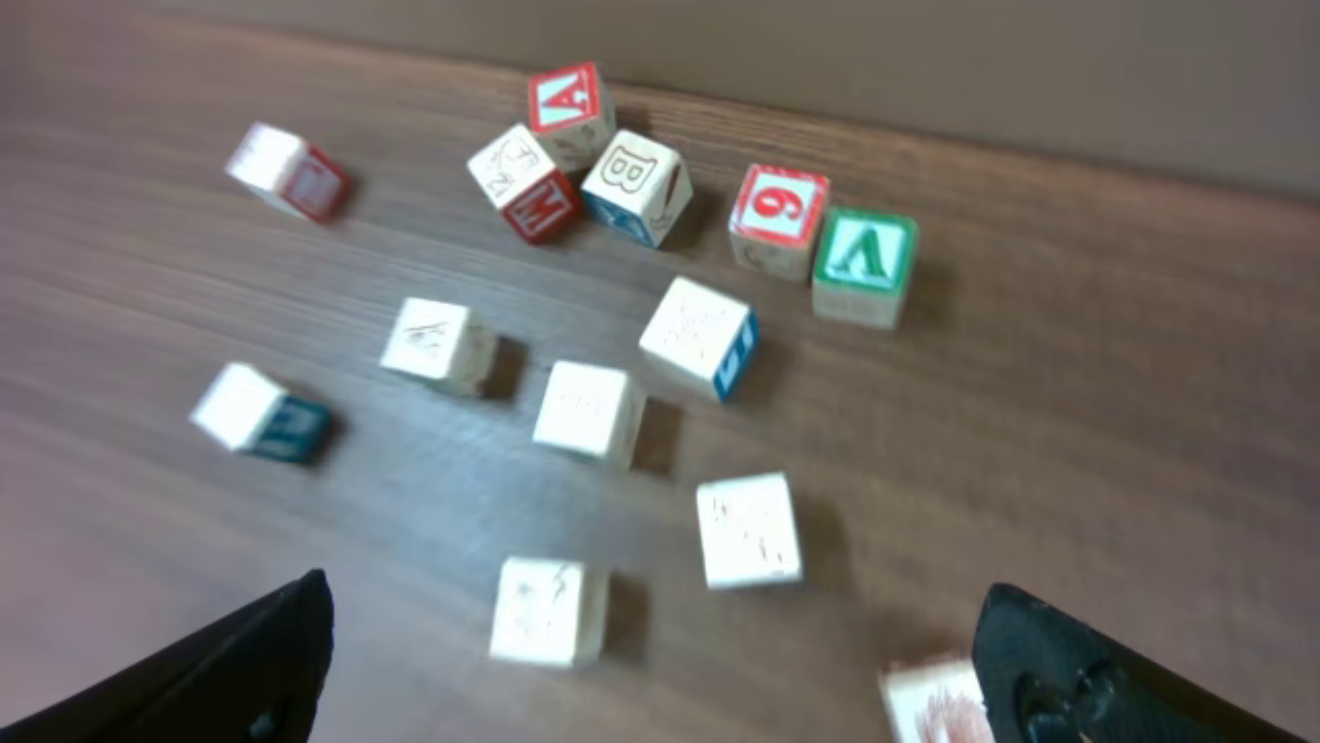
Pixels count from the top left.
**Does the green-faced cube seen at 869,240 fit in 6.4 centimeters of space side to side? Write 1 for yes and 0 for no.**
1

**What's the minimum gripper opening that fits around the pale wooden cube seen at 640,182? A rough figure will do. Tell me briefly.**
About 4 centimeters, judging by the image.

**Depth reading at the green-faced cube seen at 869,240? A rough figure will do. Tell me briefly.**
That's 23 centimeters.

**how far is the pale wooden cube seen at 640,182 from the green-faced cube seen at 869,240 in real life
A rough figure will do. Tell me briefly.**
approx 9 centimeters

